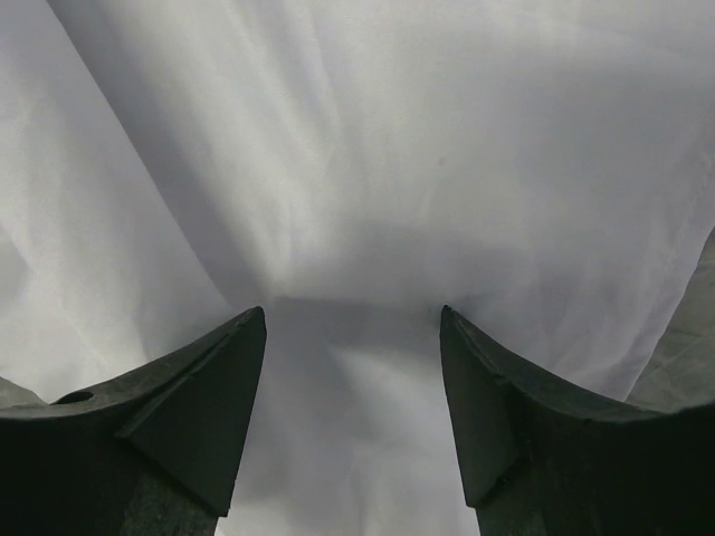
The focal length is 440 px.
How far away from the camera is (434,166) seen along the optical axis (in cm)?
13.1

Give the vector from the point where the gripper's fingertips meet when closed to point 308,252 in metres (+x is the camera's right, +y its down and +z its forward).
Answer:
(-0.015, -0.023, 0.004)

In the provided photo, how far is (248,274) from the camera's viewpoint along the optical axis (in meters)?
0.164

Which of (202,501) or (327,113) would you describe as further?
(327,113)

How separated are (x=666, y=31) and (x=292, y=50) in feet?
0.315

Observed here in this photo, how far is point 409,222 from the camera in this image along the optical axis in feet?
0.459

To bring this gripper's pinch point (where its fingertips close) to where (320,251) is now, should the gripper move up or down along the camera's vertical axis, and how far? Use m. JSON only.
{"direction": "up", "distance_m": 0.023}

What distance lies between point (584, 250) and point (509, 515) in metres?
0.082

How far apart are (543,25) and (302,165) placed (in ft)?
0.254

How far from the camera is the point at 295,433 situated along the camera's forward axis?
0.195 metres

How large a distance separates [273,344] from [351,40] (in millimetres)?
113

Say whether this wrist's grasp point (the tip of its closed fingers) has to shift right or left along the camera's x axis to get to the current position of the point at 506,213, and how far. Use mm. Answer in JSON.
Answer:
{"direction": "right", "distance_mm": 47}

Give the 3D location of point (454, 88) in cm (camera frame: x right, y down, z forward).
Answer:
(2.4, -4.9, 12.0)

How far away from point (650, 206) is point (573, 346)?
5.1 cm

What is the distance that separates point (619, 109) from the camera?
0.113m

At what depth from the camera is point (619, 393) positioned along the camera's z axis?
14.8 centimetres

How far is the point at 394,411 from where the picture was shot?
6.91 inches

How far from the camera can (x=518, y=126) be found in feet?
0.395

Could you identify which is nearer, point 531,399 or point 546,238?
point 531,399

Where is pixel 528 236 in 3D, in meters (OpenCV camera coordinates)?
(0.049, -0.009, 0.133)

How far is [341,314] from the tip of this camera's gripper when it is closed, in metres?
0.013

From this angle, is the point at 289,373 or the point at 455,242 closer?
the point at 455,242

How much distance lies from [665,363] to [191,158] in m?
0.170

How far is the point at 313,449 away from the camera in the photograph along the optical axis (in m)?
0.197

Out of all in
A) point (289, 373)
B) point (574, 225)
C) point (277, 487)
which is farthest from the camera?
point (277, 487)

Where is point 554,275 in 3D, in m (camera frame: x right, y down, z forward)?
(0.058, 0.003, 0.136)

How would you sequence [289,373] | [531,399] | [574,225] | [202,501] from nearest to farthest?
[531,399] → [202,501] → [574,225] → [289,373]
